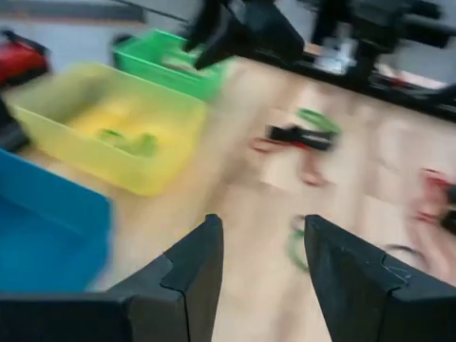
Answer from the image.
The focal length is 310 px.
Q1. If this image were displayed normally, would the yellow basket at pixel <117, 124> show up on the left or right half?
A1. left

Q2. Would you need to subtract from the green basket at pixel <144, 65>'s x-coordinate to reach the centre's x?
A2. no

